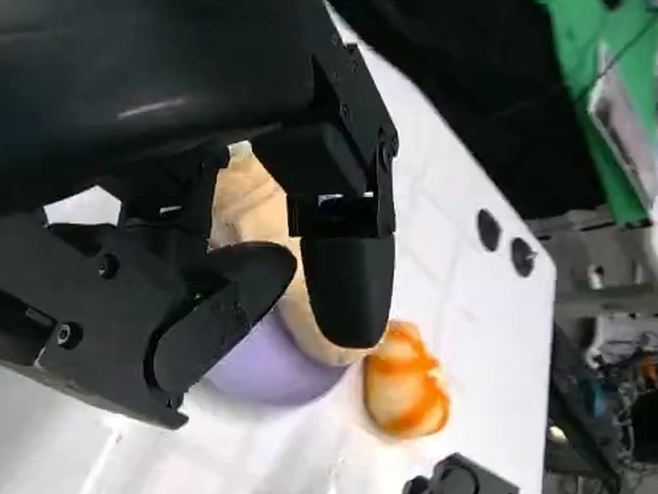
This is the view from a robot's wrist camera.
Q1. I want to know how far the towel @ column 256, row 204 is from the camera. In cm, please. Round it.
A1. It's about 35 cm away.

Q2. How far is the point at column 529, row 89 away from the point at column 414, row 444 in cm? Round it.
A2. My estimate is 65 cm.

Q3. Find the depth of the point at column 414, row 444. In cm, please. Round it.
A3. 49 cm or so.

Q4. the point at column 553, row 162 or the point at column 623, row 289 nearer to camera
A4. the point at column 553, row 162

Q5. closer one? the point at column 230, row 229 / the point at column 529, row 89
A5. The nearer one is the point at column 230, row 229.

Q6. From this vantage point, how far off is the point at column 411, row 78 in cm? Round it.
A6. That's 95 cm.

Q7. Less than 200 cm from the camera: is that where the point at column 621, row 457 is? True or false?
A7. true

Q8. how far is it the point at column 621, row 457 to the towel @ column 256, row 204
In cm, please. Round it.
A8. They're about 141 cm apart.

